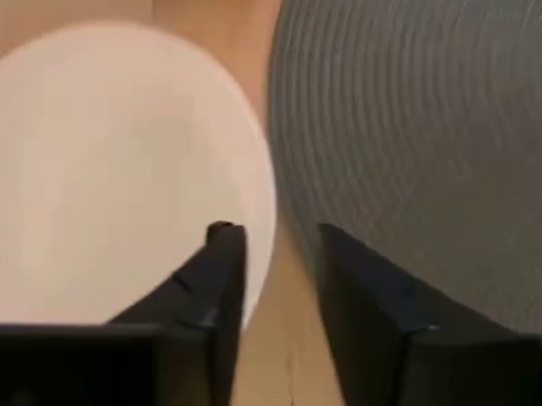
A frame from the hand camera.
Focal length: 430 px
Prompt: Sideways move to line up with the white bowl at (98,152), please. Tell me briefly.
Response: 8.6 centimeters to the left, more or less.

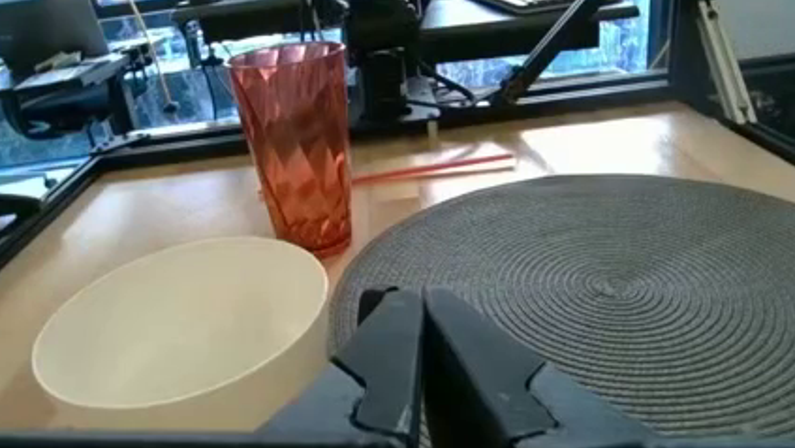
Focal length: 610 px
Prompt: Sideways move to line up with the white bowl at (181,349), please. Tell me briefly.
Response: 13.1 centimeters to the left, more or less.

